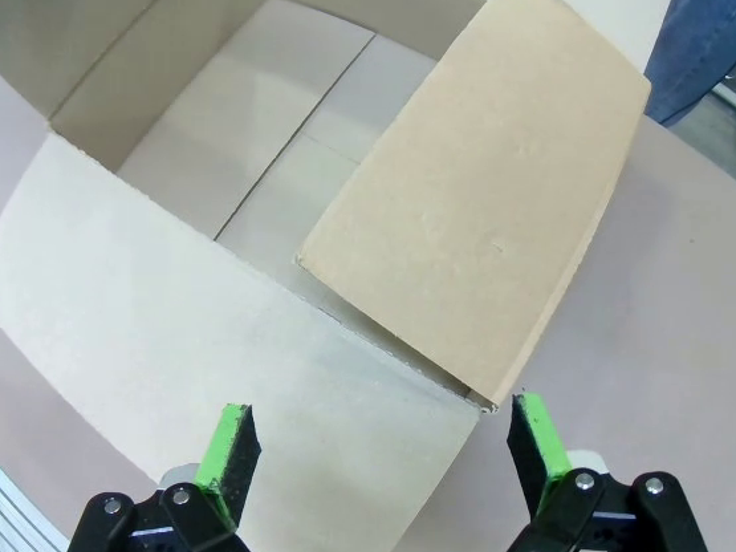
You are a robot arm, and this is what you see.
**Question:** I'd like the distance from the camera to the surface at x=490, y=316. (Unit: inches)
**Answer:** Somewhere near 8.8 inches.

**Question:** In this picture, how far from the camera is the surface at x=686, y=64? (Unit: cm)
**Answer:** I'd estimate 64.6 centimeters.

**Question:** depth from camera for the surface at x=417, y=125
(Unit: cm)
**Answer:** Somewhere near 22.8 centimeters.

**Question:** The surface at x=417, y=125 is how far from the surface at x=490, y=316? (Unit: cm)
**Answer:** Roughly 10.0 centimeters in a straight line.

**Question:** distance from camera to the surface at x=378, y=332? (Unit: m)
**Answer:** Looks like 0.233 meters.

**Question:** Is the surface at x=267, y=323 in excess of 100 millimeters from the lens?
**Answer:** Yes

